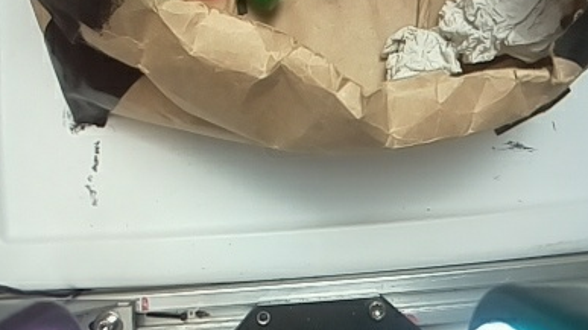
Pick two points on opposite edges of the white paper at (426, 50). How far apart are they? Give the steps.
Actual span ≈ 3.8 cm
Opposite edges: (383, 55), (452, 48)
Apparent span = sqrt((452 - 383)^2 + (55 - 48)^2) = 69 px
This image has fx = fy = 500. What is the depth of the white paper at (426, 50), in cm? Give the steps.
Depth = focal length * actual span / apparent span = 500 * 3.8 / 69 = 27.5 cm
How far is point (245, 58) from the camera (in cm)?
18.5
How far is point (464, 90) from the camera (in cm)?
19.3
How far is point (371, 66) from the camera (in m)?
0.293
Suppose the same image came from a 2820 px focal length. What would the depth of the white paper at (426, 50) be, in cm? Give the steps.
Depth = focal length * actual span / apparent span = 2820 * 3.8 / 69 = 155.3 cm
